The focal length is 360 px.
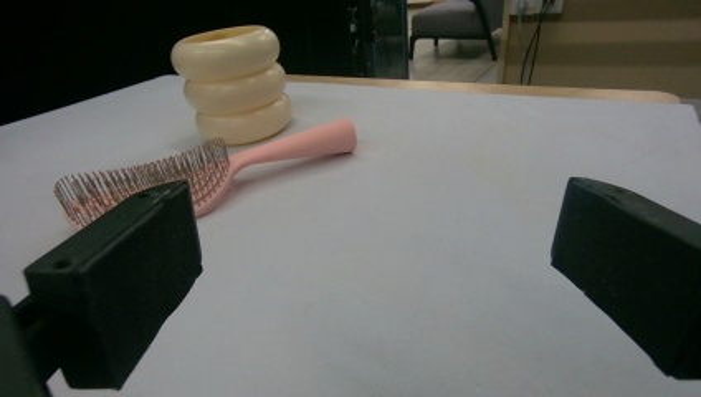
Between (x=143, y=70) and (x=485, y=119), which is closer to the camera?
(x=485, y=119)

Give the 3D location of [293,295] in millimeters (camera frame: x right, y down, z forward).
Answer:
(-29, 50, 186)

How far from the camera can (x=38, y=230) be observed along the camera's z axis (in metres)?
0.273

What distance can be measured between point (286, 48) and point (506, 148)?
125.0 centimetres

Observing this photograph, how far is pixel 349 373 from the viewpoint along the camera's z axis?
14.6 cm

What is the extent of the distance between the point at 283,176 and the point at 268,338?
0.157 m

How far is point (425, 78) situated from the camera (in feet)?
9.719

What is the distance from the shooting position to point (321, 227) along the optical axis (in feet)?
0.761

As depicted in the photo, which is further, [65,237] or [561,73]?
[561,73]

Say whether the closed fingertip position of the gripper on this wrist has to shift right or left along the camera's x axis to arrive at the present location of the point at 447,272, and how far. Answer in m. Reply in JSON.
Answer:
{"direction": "right", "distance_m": 0.041}

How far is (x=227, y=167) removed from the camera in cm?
27.7

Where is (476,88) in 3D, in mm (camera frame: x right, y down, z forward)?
(172, -149, 486)

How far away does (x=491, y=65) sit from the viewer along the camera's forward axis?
3053 millimetres

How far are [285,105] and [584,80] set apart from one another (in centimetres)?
136.3

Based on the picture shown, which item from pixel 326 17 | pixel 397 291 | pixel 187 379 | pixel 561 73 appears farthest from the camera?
pixel 326 17

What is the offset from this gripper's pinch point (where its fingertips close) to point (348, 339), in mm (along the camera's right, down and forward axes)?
(-10, 56, 47)

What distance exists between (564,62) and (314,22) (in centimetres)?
96.0

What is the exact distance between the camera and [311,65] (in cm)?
148.7

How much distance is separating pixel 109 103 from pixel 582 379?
0.695 meters

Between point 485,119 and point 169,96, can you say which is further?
point 169,96

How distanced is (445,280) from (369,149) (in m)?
0.166

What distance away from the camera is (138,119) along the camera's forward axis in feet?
1.584

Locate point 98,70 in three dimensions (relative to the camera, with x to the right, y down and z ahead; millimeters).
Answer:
(-595, -303, 844)

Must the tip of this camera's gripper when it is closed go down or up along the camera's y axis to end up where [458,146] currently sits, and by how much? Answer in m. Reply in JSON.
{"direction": "up", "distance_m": 0.050}

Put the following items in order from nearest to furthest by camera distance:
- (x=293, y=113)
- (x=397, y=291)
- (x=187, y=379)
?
(x=187, y=379)
(x=397, y=291)
(x=293, y=113)

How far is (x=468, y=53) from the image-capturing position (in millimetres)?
3491

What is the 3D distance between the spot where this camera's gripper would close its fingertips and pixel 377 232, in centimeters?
10.9
